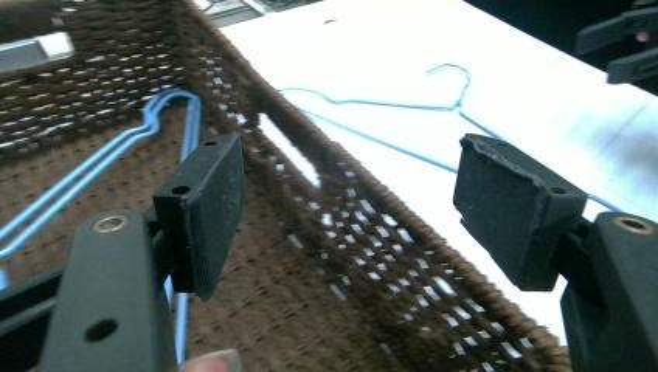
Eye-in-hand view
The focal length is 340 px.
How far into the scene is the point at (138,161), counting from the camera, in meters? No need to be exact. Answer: The camera's distance to the point at (138,161) comes out to 0.30 m.
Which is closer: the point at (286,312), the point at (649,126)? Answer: From the camera's viewpoint, the closer of the point at (286,312) and the point at (649,126) is the point at (286,312).
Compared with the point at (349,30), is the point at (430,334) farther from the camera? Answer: Nope
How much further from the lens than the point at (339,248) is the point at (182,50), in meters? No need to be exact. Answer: The range offset of the point at (182,50) beyond the point at (339,248) is 0.10 m.
